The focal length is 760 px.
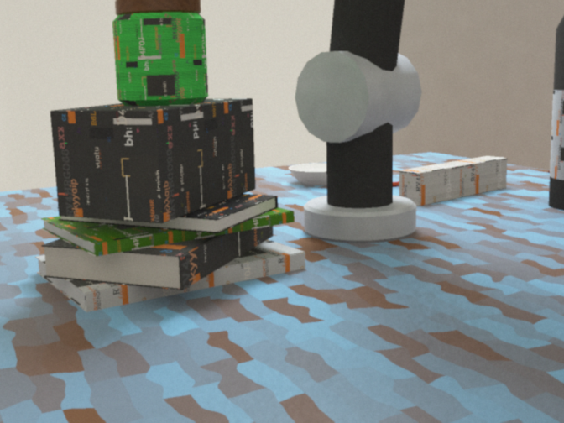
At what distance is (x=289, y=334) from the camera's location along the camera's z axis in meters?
0.574

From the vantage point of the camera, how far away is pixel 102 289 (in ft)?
2.109

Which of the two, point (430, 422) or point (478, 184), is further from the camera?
point (478, 184)

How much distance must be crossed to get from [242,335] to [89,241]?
164 mm

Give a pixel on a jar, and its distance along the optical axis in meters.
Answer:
[159,52], 0.674 meters

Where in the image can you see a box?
(452, 180)

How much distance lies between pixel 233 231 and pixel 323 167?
2.032 feet

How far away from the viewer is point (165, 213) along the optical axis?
647mm

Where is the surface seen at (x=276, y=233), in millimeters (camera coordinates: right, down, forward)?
(-7, 27, 911)

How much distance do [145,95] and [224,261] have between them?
0.169 meters

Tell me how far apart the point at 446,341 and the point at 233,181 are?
0.292m

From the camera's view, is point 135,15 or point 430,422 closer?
point 430,422

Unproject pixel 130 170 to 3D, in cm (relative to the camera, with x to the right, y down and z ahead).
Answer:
(-13.0, -3.5, 64.6)

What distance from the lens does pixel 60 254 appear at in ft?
2.215

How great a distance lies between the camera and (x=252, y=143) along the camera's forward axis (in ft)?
2.594

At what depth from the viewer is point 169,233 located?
0.671m

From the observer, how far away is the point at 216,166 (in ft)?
2.372

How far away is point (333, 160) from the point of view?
2.872 ft

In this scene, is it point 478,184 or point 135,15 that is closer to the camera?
point 135,15
